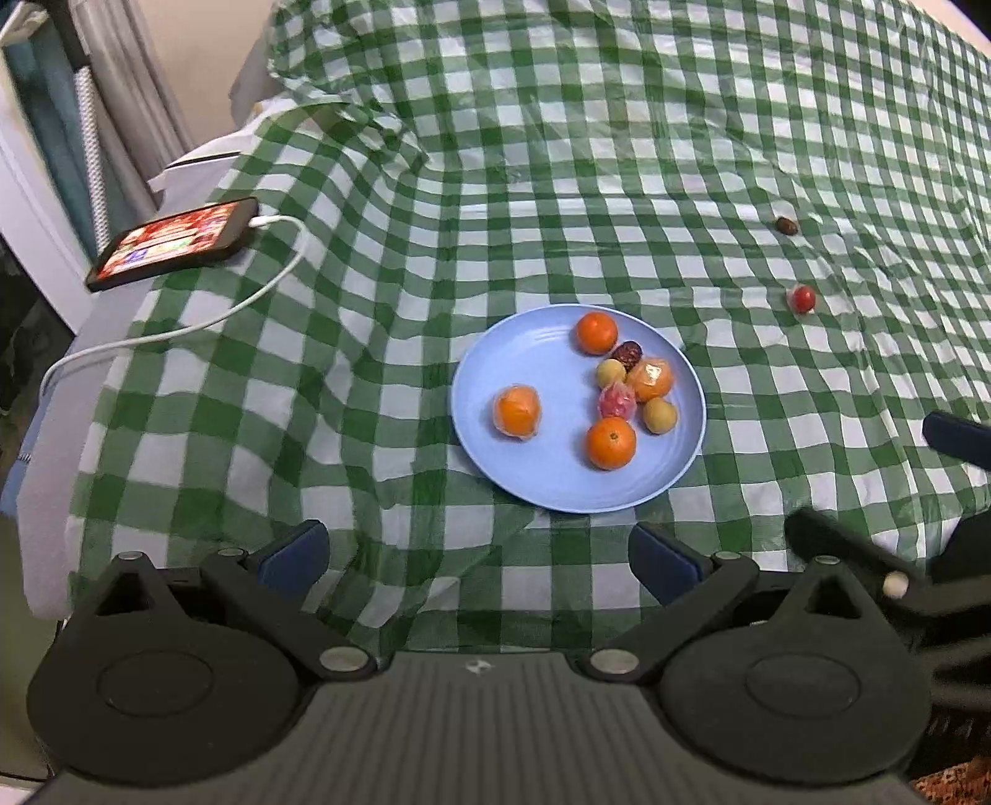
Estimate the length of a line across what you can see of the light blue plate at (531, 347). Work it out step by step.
Real size ≈ 19.6 cm
Edge pixels: (452, 385), (704, 432)
Apparent size = sqrt((704 - 452)^2 + (432 - 385)^2) = 256 px
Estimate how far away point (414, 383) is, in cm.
38.6
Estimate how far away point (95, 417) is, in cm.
19.7
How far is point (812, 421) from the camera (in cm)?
32.4
